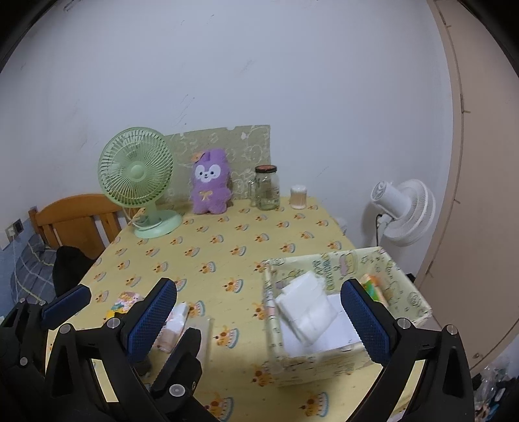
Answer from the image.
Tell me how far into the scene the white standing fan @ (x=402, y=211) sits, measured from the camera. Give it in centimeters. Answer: Approximately 63.0 centimeters.
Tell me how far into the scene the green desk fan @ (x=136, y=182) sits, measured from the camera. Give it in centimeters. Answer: Approximately 43.1 centimeters.
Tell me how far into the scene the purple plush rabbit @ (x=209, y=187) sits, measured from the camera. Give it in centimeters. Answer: Approximately 63.6 centimeters.
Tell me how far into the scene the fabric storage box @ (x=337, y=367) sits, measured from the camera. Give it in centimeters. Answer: Approximately 16.4 centimeters.
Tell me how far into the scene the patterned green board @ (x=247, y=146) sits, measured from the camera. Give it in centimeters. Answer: Approximately 69.0 centimeters.
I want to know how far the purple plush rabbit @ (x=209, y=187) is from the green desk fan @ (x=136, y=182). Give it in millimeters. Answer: Approximately 253 millimeters.
